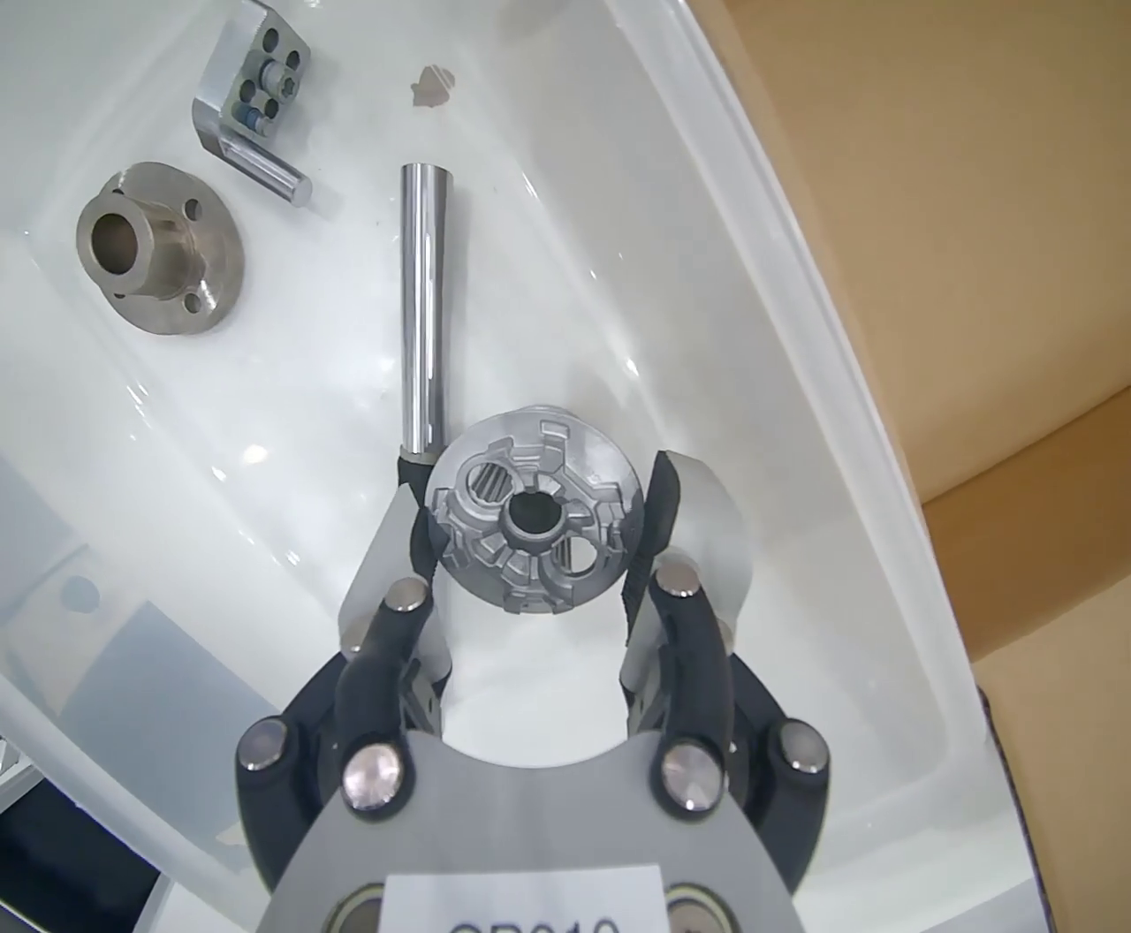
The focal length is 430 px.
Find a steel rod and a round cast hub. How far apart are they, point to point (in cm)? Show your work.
Steel rod: at (426, 308), depth ≈ 14.4 cm
Round cast hub: at (530, 531), depth ≈ 11.0 cm
Offset in the image plane ≈ 7.9 cm
Depth offset = 14.4 − 11.0 = 3.4 cm
Distance = √(offset in the image plane² + depth offset²) = √(7.9² + 3.4²) = 8.6 cm
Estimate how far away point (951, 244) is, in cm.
14.5
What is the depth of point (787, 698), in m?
0.203
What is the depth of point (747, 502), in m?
0.172
